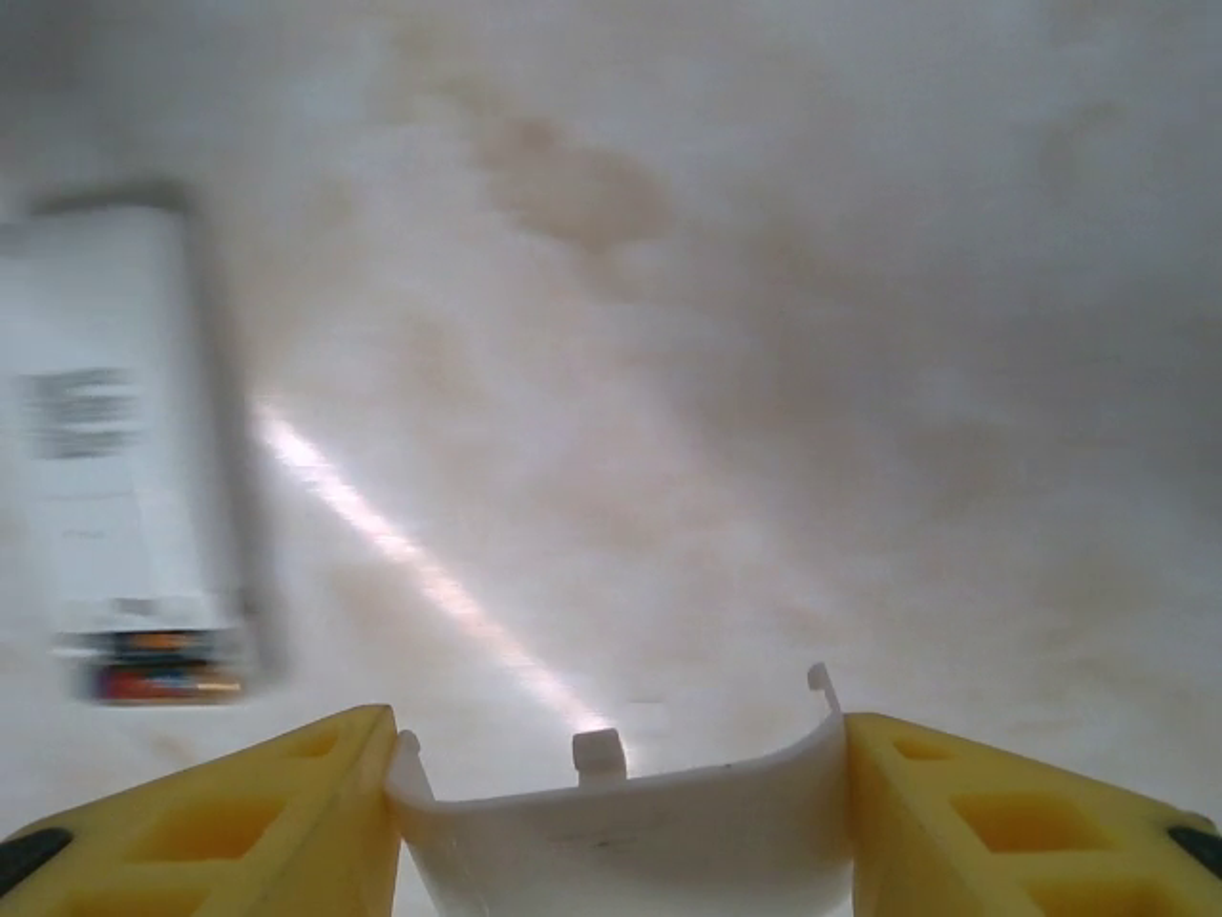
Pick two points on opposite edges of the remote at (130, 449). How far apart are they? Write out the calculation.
Actual size ~ 13.3 cm
Edge pixels: (79, 197), (182, 705)
Size in pixels = sqrt((182 - 79)**2 + (705 - 197)**2) = 518 px
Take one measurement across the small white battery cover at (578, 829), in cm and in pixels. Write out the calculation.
Actual size ~ 5.1 cm
Edge pixels: (412, 857), (844, 785)
Size in pixels = sqrt((844 - 412)**2 + (857 - 785)**2) = 438 px
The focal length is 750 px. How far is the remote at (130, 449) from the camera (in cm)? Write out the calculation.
Distance = focal length * actual size / size in pixels = 750 * 13.3 / 518 = 19.3 cm
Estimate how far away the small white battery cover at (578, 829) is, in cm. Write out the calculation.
Distance = focal length * actual size / size in pixels = 750 * 5.1 / 438 = 8.7 cm
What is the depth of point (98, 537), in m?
0.183
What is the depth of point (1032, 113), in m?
0.158
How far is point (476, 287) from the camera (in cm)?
17.9
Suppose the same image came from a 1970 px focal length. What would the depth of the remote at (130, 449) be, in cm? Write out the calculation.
Distance = focal length * actual size / size in pixels = 1970 * 13.3 / 518 = 50.6 cm
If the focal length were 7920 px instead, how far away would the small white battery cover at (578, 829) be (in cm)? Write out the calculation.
Distance = focal length * actual size / size in pixels = 7920 * 5.1 / 438 = 92.2 cm
